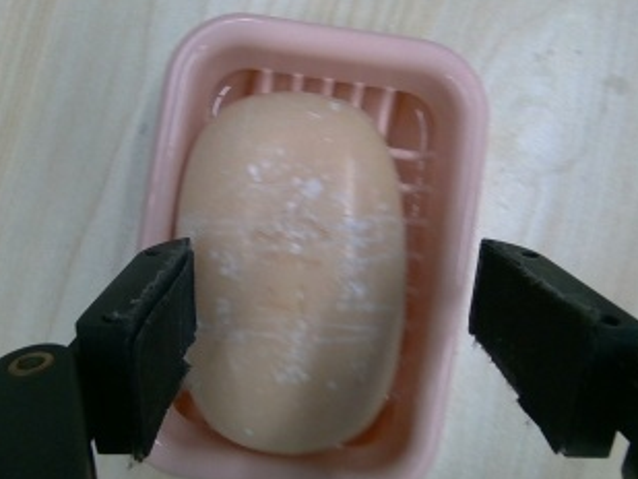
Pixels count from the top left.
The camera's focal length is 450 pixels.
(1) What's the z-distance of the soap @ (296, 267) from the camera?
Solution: 4.0 in
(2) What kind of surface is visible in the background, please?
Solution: A pale wood-grain surface
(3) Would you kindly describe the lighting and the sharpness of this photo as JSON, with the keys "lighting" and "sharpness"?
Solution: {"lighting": "somewhat dim", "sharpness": "slightly soft"}
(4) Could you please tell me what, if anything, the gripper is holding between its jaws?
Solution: Nothing; the jaws are open
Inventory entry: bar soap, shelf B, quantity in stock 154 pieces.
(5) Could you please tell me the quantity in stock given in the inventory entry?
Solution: The quantity in stock is 154 pieces.
